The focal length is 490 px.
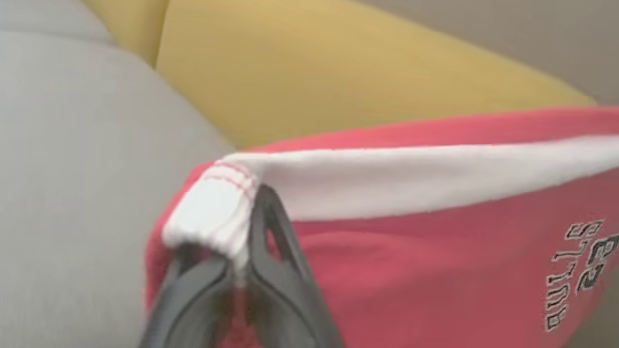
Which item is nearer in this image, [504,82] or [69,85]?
[504,82]

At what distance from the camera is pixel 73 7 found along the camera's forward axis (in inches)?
66.14

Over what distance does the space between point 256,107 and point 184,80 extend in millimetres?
368

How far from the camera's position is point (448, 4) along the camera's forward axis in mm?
1082

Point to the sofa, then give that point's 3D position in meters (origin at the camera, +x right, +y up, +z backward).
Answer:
(26, 175), at (-0.396, -0.003, -0.641)

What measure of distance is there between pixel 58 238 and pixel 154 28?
1092mm

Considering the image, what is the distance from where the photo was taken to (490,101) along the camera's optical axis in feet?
2.274

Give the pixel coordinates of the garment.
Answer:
[447, 276]

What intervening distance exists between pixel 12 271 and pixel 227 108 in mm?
712

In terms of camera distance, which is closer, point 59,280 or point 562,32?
point 59,280

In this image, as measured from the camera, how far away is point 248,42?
3.573ft

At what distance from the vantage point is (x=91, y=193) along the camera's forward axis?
2.143 feet

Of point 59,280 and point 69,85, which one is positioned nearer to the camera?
point 59,280

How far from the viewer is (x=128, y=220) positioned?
62.8cm

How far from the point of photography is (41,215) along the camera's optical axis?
57.8 centimetres

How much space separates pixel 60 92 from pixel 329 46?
21.03 inches

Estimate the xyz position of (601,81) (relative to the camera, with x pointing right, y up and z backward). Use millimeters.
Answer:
(477, 154, -871)

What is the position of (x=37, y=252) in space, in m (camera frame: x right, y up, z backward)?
(-0.309, -0.091, -0.524)

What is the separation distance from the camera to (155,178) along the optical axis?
74.6cm
